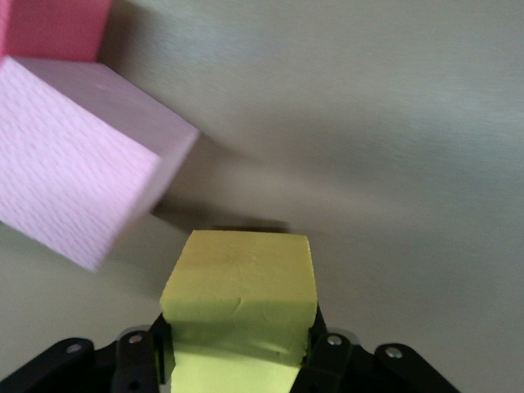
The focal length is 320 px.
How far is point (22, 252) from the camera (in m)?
0.20
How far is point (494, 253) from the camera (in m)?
0.19
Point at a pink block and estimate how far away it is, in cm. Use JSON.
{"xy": [93, 151], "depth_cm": 11.3}
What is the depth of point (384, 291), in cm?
20.1
